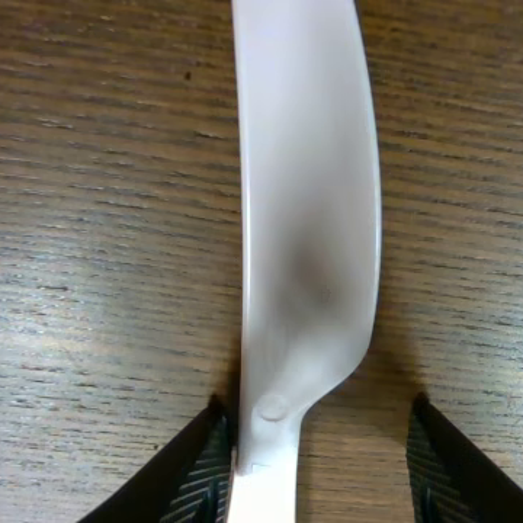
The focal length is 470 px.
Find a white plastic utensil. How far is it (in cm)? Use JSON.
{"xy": [304, 218], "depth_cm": 7.5}
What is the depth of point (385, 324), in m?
0.085
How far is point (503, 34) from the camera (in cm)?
6.4
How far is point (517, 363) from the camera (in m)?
0.089
